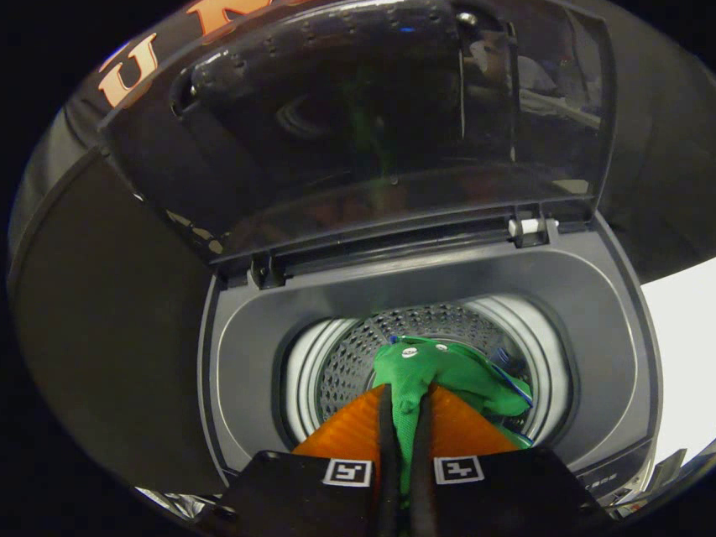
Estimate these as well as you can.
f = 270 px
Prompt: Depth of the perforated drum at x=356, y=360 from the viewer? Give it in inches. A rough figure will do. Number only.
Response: 11

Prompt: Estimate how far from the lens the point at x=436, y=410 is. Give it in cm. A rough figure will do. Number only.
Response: 10

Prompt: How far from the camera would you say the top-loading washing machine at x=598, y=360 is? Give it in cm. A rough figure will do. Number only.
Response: 14

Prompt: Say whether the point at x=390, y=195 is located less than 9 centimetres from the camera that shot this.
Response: no

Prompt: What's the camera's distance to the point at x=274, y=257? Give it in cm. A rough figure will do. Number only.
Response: 27

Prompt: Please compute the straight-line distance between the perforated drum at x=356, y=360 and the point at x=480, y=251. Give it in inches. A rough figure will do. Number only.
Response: 7

